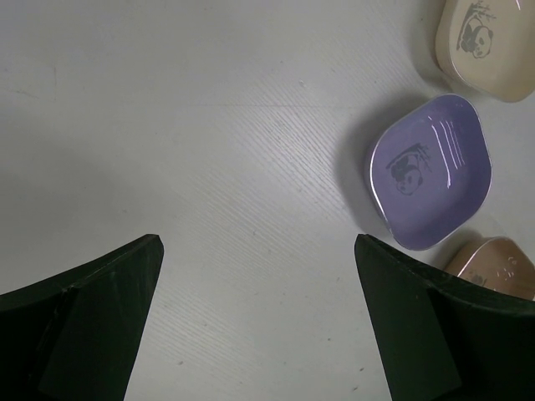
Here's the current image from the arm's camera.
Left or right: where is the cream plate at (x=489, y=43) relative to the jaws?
Right.

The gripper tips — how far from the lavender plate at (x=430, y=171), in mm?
292 mm.

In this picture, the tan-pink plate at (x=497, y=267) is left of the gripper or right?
Right.

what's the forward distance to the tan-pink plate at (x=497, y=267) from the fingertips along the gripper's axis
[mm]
124 mm.

